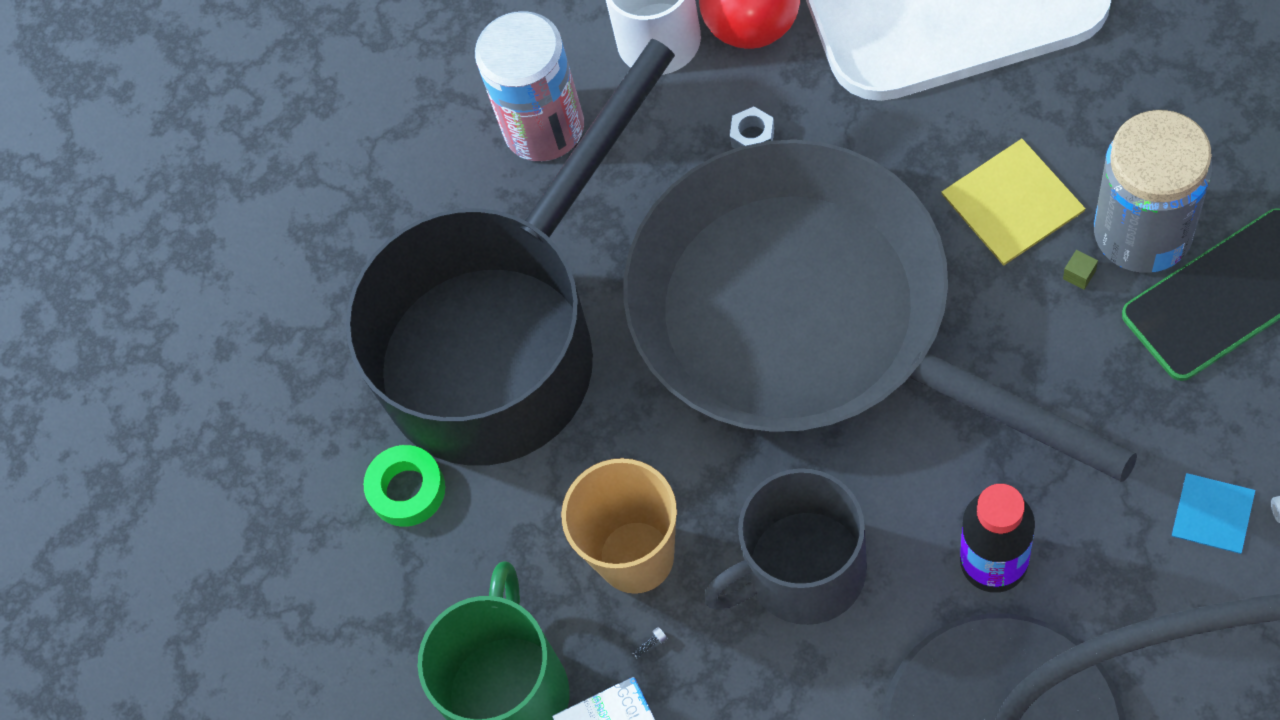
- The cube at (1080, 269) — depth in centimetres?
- Looks like 149 centimetres.
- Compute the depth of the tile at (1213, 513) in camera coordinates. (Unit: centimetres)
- 142 centimetres or so.
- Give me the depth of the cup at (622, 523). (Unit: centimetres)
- 146 centimetres.
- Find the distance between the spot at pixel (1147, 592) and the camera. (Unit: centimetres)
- It's 140 centimetres away.
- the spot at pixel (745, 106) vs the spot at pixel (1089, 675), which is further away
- It would be the spot at pixel (745, 106).
